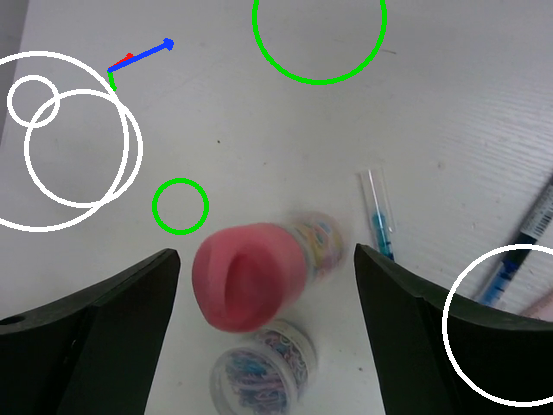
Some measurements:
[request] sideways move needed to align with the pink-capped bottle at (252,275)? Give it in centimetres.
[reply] Left: 0.5 centimetres
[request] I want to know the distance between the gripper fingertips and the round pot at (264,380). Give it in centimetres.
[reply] Approx. 11.4 centimetres
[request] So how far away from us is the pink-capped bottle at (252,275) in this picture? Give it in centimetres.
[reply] Approx. 12.9 centimetres
